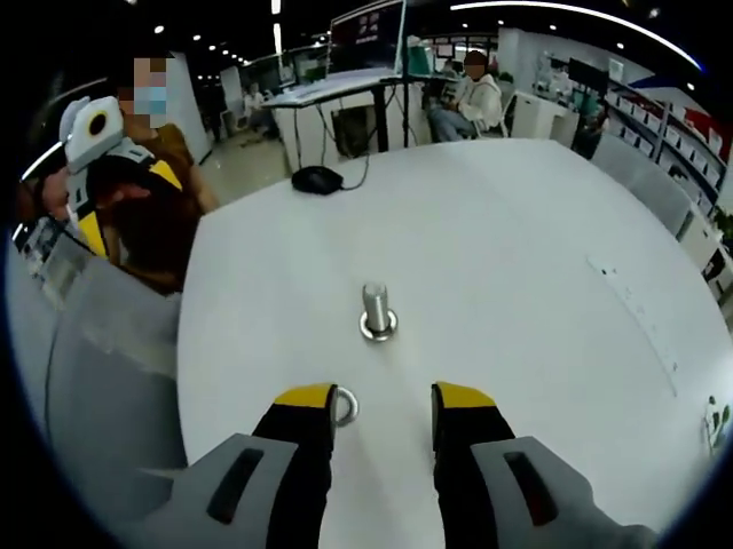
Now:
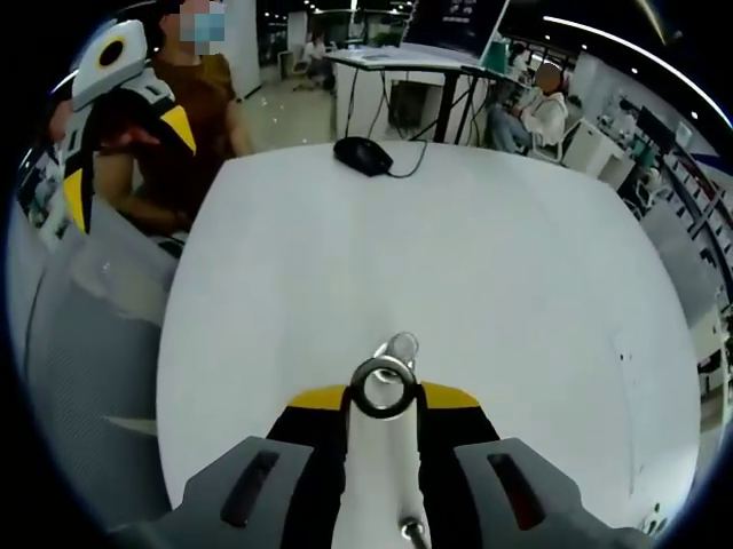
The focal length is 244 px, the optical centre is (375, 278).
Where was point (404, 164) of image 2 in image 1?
[353, 176]
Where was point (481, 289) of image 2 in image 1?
[447, 256]
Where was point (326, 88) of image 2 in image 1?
[273, 137]
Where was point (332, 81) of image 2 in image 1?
[276, 129]
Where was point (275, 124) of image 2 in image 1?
[234, 179]
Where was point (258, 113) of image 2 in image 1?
[216, 175]
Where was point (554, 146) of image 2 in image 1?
[498, 127]
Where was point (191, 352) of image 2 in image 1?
[206, 379]
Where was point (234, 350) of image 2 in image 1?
[244, 365]
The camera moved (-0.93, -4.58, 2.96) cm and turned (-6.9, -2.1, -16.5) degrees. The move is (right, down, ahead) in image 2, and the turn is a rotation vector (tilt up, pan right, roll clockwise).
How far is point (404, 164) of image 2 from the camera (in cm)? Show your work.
Match in image 1: (353, 176)
Lens distortion: too large to triangulate
Estimated depth ~ 37.6 cm
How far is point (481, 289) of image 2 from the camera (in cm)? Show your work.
Match in image 1: (447, 256)
Lens distortion: too large to triangulate
Estimated depth ~ 25.0 cm
